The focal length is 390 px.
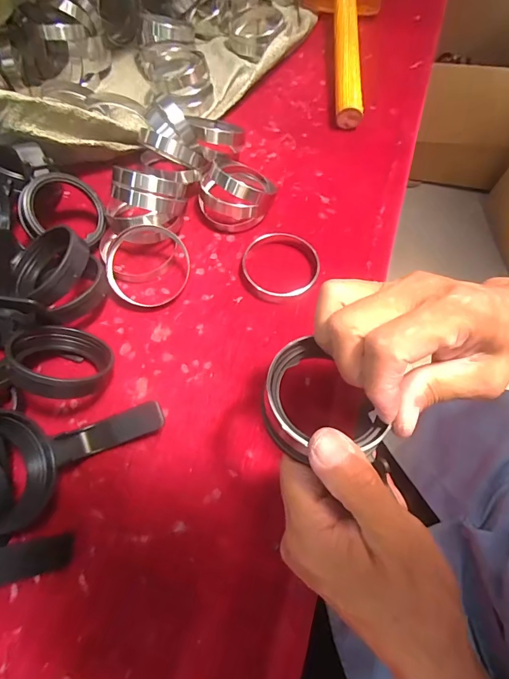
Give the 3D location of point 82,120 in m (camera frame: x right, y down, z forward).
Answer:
(-0.167, -0.212, 0.376)

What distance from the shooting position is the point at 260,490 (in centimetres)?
28.6

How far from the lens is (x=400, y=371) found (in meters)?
0.179

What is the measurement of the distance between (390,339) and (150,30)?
0.508 m

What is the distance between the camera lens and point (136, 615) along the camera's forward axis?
24.8cm

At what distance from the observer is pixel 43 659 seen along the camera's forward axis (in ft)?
0.791

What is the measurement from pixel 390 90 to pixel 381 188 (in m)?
0.174

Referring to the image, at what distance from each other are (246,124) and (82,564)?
0.463 meters

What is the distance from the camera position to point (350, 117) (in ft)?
1.470

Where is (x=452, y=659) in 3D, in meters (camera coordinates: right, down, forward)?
(0.088, 0.143, 0.174)

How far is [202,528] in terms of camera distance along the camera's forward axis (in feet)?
0.898

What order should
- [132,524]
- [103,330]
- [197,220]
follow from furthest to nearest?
[197,220], [103,330], [132,524]

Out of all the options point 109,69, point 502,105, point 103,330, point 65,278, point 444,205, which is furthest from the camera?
point 444,205

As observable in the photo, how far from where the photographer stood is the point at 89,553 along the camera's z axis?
0.266m

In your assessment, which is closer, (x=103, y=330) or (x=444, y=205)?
(x=103, y=330)

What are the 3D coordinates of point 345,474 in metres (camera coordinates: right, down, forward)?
(0.041, 0.061, 0.176)

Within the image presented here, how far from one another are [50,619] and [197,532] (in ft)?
0.342

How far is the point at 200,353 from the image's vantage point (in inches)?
13.07

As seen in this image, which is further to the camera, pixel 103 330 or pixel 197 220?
pixel 197 220

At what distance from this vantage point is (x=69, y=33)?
0.439 metres

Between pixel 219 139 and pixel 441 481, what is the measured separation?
402 mm

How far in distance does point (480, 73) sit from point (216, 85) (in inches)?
40.37

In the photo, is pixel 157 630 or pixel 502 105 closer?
pixel 157 630
